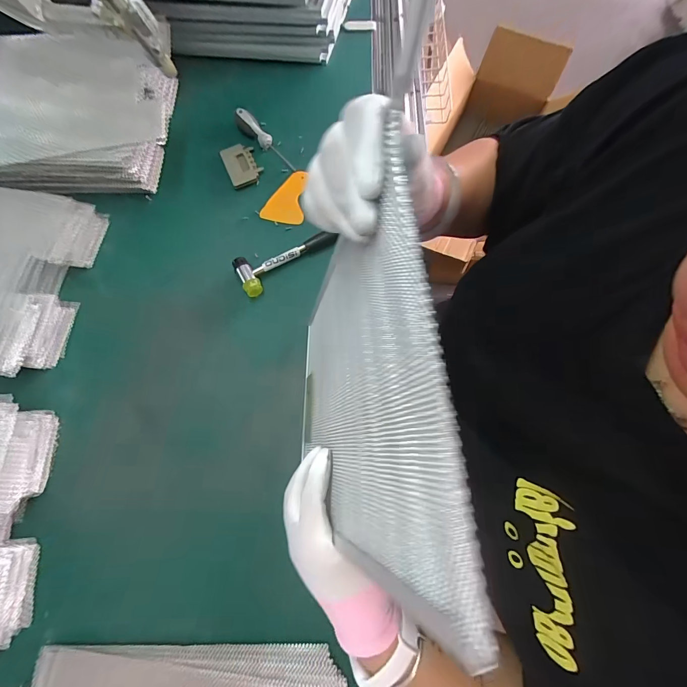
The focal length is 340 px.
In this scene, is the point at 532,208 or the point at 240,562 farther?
the point at 240,562

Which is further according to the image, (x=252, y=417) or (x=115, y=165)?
(x=115, y=165)

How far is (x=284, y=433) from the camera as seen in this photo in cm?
44.7

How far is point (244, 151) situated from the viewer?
1.899ft

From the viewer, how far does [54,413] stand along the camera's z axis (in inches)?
18.48

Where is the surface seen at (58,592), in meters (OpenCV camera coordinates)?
(-0.345, 0.302, 0.409)

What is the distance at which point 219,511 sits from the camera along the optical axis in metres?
0.418

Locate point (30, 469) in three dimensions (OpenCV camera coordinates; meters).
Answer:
(-0.399, 0.161, 0.431)

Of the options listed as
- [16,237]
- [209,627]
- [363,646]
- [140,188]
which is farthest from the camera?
[140,188]

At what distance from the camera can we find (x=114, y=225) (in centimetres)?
54.9

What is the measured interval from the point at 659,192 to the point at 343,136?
0.188 metres

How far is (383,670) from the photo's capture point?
10.63 inches

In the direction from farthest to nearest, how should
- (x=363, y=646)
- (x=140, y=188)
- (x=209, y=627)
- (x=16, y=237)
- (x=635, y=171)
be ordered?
(x=140, y=188) → (x=16, y=237) → (x=209, y=627) → (x=363, y=646) → (x=635, y=171)

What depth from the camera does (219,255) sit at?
529 mm

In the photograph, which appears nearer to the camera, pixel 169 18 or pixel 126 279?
pixel 126 279

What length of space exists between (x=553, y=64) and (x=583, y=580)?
53.48 inches

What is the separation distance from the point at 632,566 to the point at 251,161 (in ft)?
2.148

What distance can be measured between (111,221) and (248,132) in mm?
273

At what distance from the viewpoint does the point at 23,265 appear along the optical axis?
475mm

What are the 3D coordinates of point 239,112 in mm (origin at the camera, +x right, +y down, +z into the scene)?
(-177, -394, 575)

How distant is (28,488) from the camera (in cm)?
42.9

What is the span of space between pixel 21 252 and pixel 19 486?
1.050ft

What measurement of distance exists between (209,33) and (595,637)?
2.974 ft
